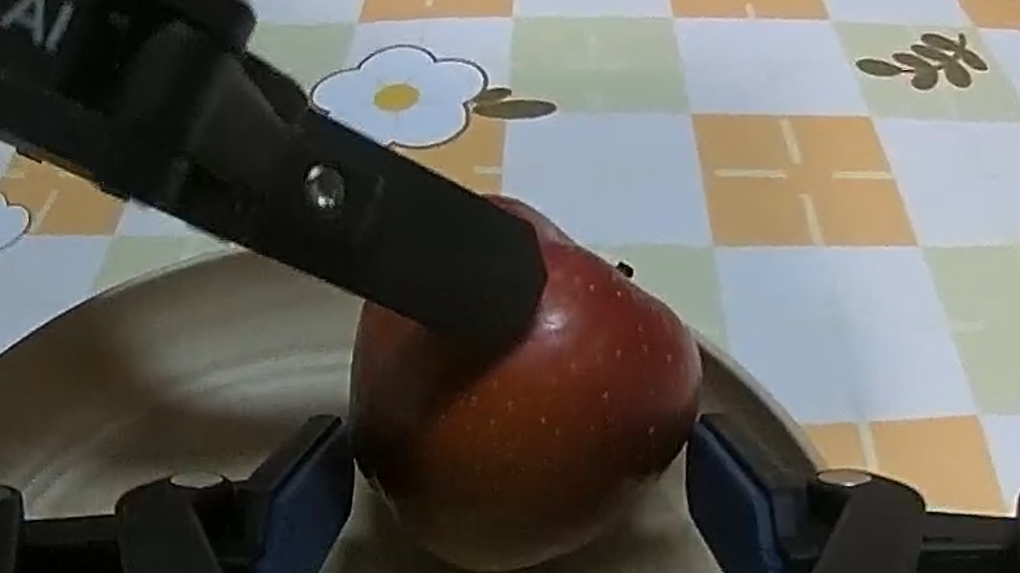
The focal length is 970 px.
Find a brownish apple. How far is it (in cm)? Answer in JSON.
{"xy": [502, 463], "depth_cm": 12.3}
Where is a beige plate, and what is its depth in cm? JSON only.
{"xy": [191, 369], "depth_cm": 20.2}
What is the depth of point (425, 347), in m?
0.127
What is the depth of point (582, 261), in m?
0.135
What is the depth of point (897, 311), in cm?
21.8
